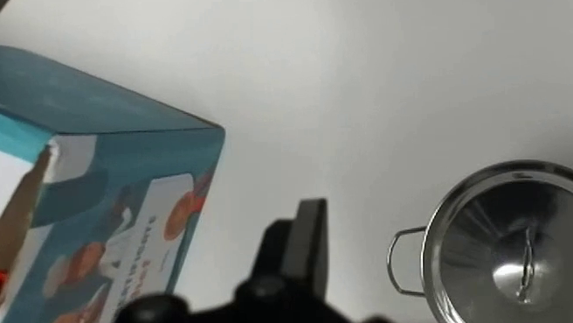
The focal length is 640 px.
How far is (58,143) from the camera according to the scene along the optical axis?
26.1 centimetres

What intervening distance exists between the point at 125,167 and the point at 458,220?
0.508 feet

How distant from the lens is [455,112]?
1.180 feet

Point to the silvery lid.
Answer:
[493,305]

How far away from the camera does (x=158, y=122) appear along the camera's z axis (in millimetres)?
346

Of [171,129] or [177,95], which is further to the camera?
[177,95]

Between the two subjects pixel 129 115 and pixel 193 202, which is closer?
pixel 129 115

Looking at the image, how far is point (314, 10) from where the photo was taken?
380 millimetres

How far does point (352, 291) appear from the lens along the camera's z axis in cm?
38.4

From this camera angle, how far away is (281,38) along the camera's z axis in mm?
386

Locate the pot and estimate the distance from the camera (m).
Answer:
(533, 266), 0.299 m

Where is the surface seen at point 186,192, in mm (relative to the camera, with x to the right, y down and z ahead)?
(-55, 17, 374)

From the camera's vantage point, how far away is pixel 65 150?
0.863ft

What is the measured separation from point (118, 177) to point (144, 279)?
0.093 meters

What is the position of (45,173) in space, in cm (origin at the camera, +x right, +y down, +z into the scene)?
(-9.2, 0.5, 26.4)

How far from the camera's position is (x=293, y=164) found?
1.278 feet

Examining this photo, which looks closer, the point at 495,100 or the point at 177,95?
the point at 495,100

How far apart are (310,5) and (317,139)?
7.9 cm

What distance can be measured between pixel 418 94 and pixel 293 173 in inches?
3.51
